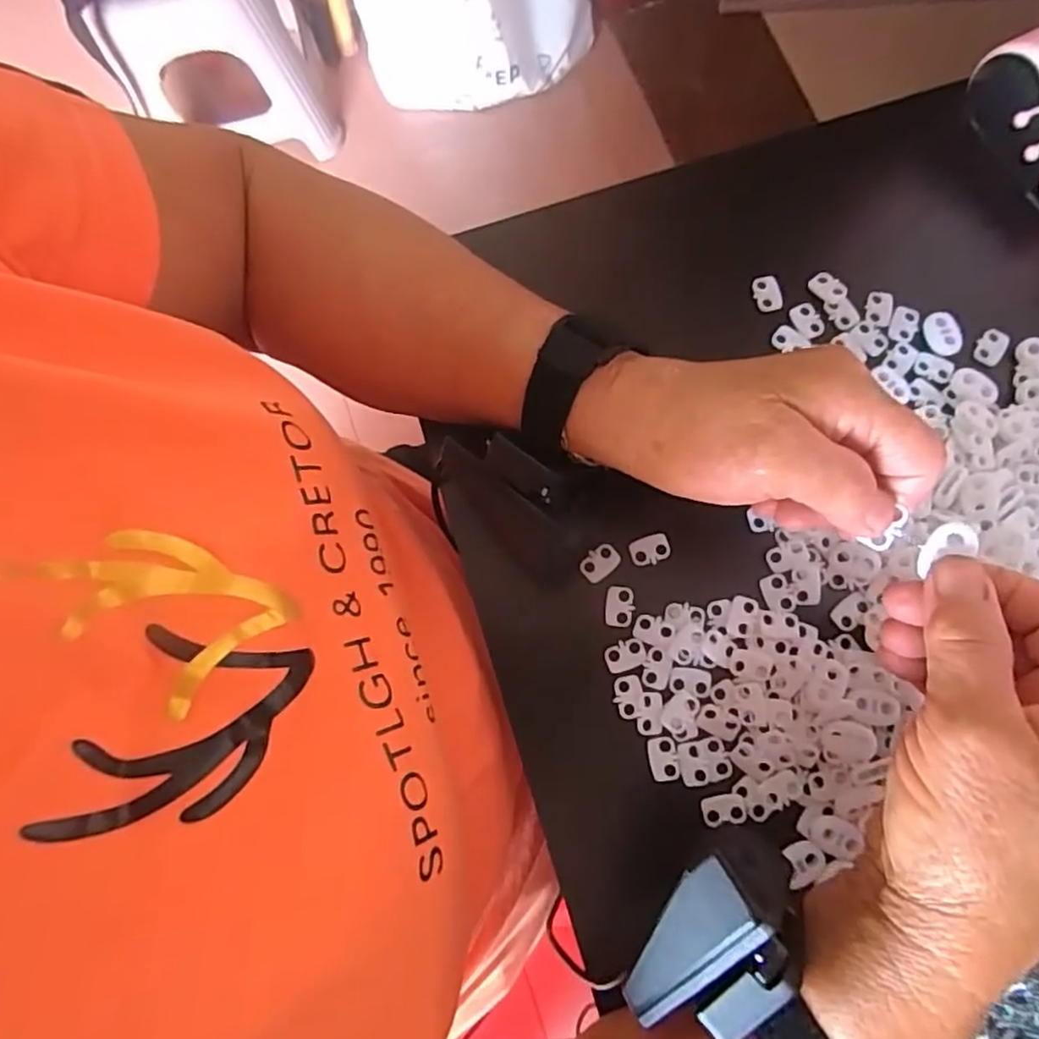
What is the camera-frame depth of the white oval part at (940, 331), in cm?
32.8
